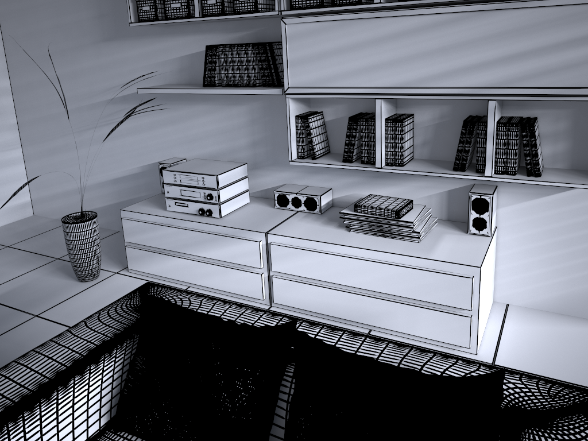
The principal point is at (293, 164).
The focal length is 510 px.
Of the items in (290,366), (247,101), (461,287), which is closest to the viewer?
(290,366)

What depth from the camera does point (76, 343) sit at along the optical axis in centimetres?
165

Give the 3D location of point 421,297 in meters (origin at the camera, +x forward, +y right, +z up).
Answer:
(2.43, 0.61, -0.64)

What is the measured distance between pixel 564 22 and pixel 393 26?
0.74 metres

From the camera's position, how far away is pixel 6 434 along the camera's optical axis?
135 cm

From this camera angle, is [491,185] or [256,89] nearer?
[491,185]

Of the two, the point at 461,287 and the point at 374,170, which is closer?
the point at 461,287

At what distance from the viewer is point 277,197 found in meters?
3.18

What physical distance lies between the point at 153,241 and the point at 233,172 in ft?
2.27

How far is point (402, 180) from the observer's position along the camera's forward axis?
9.68 feet

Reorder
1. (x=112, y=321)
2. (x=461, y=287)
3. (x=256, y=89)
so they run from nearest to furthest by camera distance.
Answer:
(x=112, y=321), (x=461, y=287), (x=256, y=89)

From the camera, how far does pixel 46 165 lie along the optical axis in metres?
4.50

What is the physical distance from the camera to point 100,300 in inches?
121

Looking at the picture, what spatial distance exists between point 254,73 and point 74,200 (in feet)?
7.80

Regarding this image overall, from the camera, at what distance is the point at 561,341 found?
2464mm

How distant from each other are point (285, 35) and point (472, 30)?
3.19ft

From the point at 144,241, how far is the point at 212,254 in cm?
54

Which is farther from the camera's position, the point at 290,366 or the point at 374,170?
the point at 374,170

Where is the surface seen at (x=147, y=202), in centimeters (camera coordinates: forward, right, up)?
(346, -100, -27)

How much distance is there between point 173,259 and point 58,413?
170 cm

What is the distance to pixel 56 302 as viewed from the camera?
308 cm

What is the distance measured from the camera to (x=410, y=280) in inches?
96.0

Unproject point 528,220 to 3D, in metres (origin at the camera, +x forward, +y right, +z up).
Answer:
(2.67, 1.24, -0.30)
